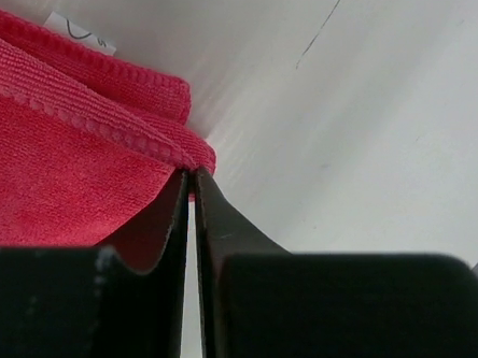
If a plan requires the white tag at (56, 24) to be left of the gripper in the camera view, is that requirement met?
Yes
To drag the white tag at (56, 24) toward the centre of the photo, which way should it be pulled, left or right?
Right
